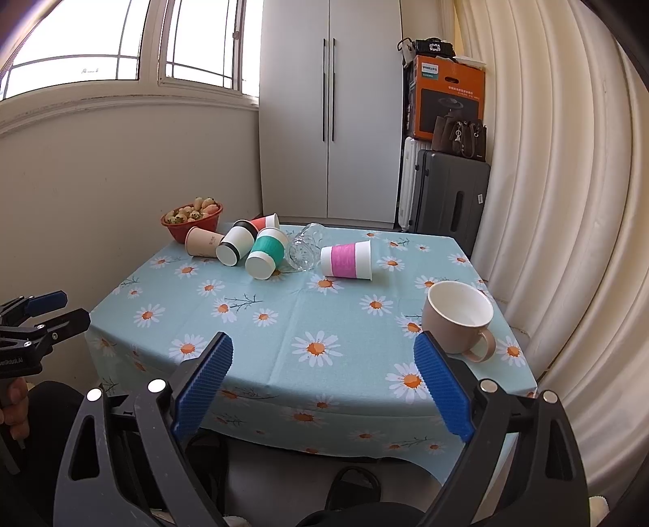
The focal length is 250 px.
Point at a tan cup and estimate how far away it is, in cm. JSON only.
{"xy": [201, 242], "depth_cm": 51.3}
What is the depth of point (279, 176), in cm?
174.8
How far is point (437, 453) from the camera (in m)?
0.309
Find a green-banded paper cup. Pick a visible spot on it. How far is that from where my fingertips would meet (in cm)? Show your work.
Where the fingertips would meet: at (323, 338), depth ≈ 12.9 cm
Green-banded paper cup: at (267, 253), depth ≈ 45.3 cm
Forward = object depth - fingertip depth = 45.3 - 12.9 = 32.4 cm
Right of the fingertips ≈ -10.1 cm
Down from the fingertips ≈ -6.6 cm
Straight-line distance = √(forward² + right² + down²) = √(32.4² + (-10.1)² + (-6.6)²) = 34.6 cm
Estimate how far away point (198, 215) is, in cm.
60.1
